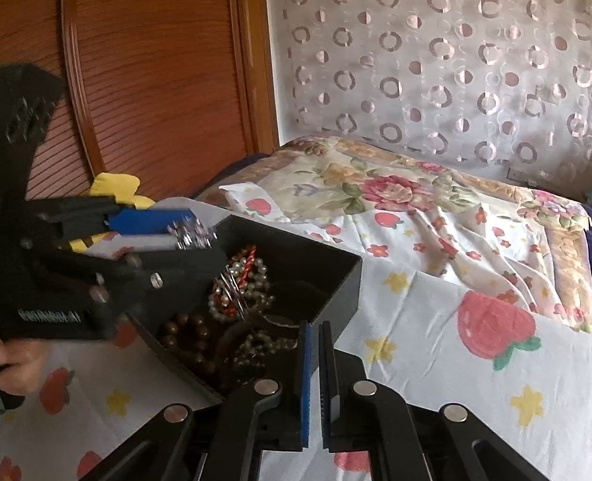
how far away is the surface at (486, 411) from the camera in this shot
A) 0.13 m B) 0.60 m C) 0.28 m
A
If I'm looking through this camera, how far away is the surface at (163, 398)?
A) 0.17 m B) 0.25 m C) 0.56 m D) 0.38 m
A
From where the camera is, is the surface at (381, 126) the more distant one compared to the surface at (459, 118)?
A) No B) Yes
B
What's the camera depth reading for the surface at (426, 102)?
A) 1.55 m B) 0.85 m
A
Please compute the straight-line distance between the surface at (324, 46) and the surface at (381, 126).
A) 1.23 m B) 0.40 m C) 0.70 m D) 2.17 m
C
Which is closest to the camera between the surface at (133, 168) and the surface at (324, 46)?
A) the surface at (133, 168) B) the surface at (324, 46)
A
What's the straight distance from the surface at (163, 398) over to the surface at (426, 102)?
A) 1.92 m B) 3.43 m C) 10.88 m D) 6.11 m
A
